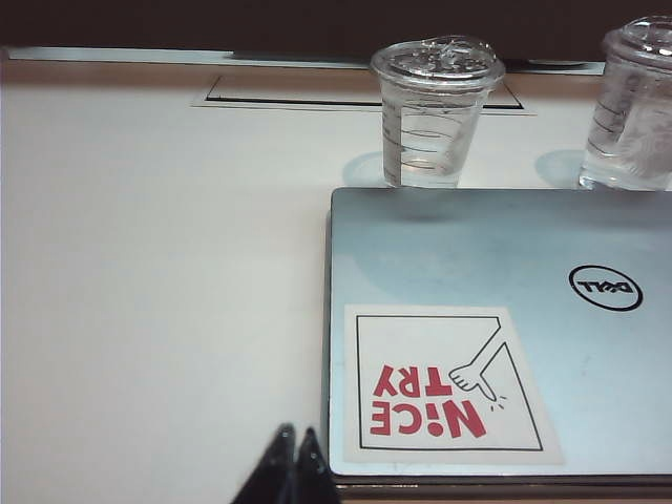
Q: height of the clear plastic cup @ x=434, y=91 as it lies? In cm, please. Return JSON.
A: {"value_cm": 11.2}
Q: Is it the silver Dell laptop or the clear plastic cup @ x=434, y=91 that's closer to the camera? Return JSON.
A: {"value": "silver Dell laptop"}
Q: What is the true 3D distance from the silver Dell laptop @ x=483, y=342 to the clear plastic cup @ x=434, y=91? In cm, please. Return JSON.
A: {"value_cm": 16.9}
